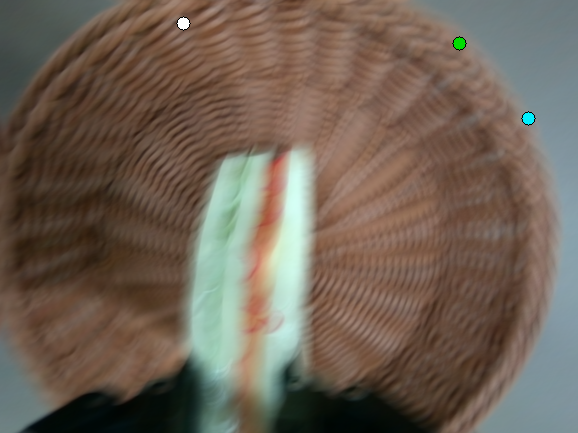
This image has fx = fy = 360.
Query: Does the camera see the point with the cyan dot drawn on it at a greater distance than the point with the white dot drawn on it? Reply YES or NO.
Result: YES
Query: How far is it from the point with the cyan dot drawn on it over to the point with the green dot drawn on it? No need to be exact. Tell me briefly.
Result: I get 4 inches.
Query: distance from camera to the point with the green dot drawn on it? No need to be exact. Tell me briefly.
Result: The point with the green dot drawn on it sits about 6 inches away.
